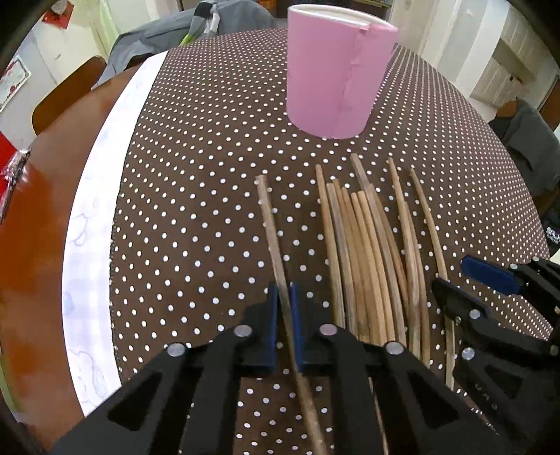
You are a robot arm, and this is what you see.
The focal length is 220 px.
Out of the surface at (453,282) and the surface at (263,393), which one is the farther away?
the surface at (453,282)
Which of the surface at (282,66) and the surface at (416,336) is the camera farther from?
the surface at (282,66)
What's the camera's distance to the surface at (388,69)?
24 centimetres
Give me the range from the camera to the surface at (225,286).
13 centimetres
